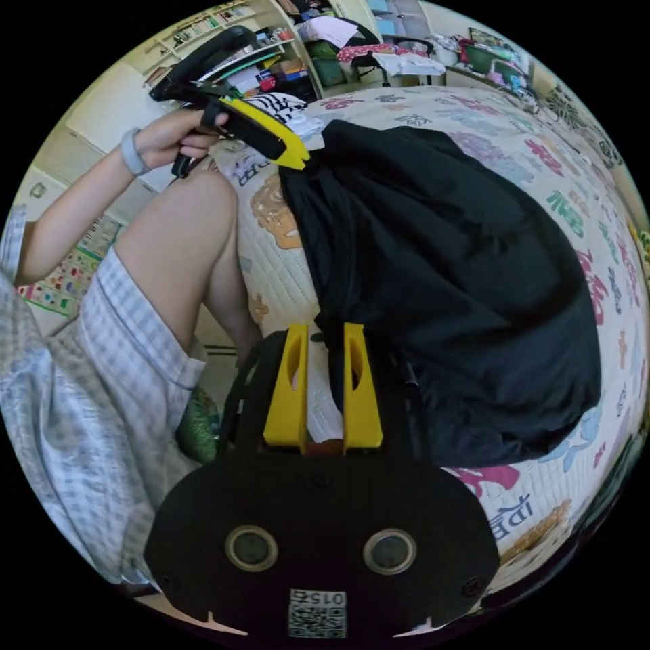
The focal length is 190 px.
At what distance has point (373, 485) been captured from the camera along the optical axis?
4.1 centimetres

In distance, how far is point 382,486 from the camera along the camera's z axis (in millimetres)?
41
